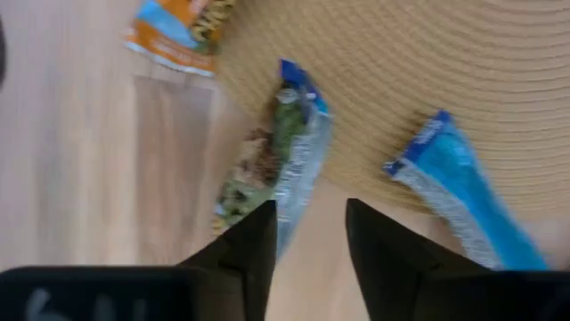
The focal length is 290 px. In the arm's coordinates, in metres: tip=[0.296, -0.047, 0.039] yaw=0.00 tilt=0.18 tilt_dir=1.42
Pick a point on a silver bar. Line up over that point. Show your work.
Silver bar: pixel (284, 152)
Going straight down, the gripper lands at: (303, 183)
Offset right in the picture ≈ -0.011 m
Offset up in the picture ≈ 0.020 m
Picture right, in the arm's axes = (cos(yaw), sin(yaw)) = (cos(0.00), sin(0.00)) = (1.000, 0.000)
Picture up, in the arm's axes = (-sin(yaw), cos(yaw)) = (0.000, 1.000)
Move = offset right * picture right + offset up * picture up = -0.011 * (1.000, 0.000) + 0.020 * (0.000, 1.000) = (-0.011, 0.020) m
Goal = tip + move = (0.296, -0.047) + (-0.011, 0.020) = (0.285, -0.027) m
Distance to move = sqrt((-0.011)^2 + 0.020^2) = 0.023 m
Lined up already (within 0.02 m)? 0.023 >= 0.02, so no
